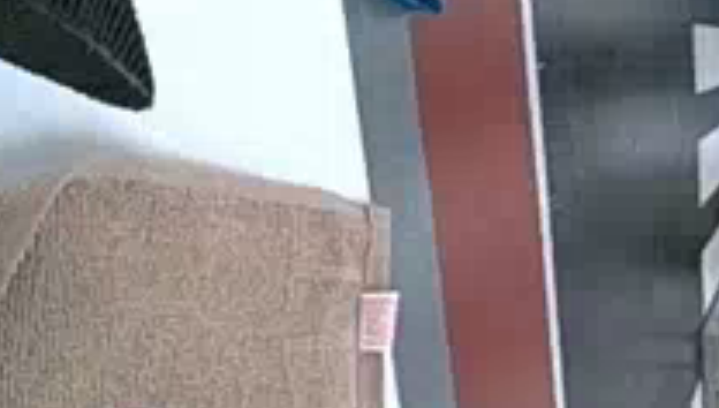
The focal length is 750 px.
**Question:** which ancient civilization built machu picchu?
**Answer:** machu picchu was built by the inca in the 15th century.

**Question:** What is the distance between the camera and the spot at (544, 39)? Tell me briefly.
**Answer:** It's about 2.94 m away.

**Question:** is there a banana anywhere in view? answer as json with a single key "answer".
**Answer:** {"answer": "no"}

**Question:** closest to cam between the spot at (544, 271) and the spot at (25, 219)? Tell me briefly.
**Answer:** I'd say the spot at (25, 219).

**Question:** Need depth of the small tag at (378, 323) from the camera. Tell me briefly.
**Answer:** I'd estimate 0.35 m.

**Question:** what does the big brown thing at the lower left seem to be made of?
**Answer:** it seems to be made of soft terry cloth.

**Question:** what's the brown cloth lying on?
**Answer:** a white surface

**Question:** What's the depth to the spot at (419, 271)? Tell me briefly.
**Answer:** Depth: 2.03 m.

